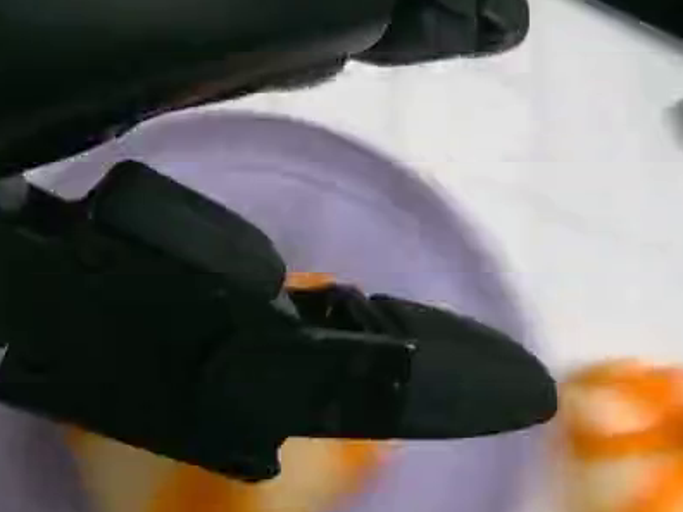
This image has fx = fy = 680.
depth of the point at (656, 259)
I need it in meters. Approx. 0.338 m
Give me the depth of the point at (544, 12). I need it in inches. Approx. 17.1 in
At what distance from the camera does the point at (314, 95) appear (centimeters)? Approx. 33.1 cm
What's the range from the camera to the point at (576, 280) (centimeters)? Approx. 31.5 cm
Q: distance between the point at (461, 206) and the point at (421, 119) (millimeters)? Approx. 55 mm
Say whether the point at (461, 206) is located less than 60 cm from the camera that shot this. Yep
